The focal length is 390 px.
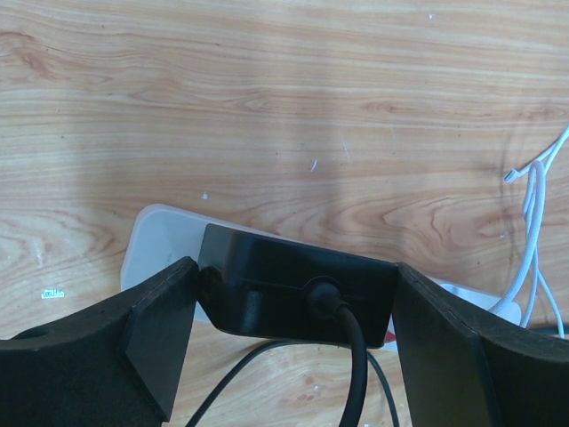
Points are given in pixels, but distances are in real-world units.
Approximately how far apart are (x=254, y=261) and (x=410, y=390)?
0.209 feet

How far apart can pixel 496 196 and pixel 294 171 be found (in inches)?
6.30

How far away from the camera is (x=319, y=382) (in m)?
0.234

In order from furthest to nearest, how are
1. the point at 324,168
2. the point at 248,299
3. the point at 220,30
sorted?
the point at 324,168 > the point at 220,30 > the point at 248,299

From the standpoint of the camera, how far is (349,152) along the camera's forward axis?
0.746 ft

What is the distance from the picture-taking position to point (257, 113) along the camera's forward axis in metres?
0.205

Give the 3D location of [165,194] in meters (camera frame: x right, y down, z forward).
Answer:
(-0.059, -0.009, 0.193)

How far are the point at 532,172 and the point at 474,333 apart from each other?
258 mm

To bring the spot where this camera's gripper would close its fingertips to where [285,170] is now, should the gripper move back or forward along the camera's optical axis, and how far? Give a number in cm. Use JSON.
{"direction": "forward", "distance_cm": 6.5}

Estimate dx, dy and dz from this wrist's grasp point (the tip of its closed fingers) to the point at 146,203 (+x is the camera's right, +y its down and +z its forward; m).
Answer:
(-0.072, -0.025, 0.041)

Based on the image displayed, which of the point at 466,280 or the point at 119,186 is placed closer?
the point at 119,186

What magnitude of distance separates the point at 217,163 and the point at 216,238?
7.2 cm

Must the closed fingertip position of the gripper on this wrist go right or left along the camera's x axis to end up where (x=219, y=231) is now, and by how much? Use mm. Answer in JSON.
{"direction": "left", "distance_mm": 27}

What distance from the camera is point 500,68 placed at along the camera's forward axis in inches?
10.38

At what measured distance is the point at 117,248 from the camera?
18.7 cm

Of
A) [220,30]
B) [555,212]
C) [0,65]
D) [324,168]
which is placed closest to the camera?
[0,65]

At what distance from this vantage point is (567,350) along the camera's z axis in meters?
0.065

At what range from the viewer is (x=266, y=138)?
0.684 ft

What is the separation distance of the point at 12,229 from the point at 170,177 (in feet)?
0.233

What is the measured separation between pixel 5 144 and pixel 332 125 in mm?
159

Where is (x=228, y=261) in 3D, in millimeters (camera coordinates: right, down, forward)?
(-18, 15, 120)

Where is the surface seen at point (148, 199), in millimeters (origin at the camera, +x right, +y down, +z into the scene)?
(-67, -7, 190)

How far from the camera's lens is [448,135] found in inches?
9.95

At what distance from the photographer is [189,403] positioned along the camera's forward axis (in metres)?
0.206

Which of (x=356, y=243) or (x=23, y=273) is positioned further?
(x=356, y=243)

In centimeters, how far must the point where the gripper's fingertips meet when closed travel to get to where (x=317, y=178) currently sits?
8.4

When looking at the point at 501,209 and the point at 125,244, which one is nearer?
the point at 125,244
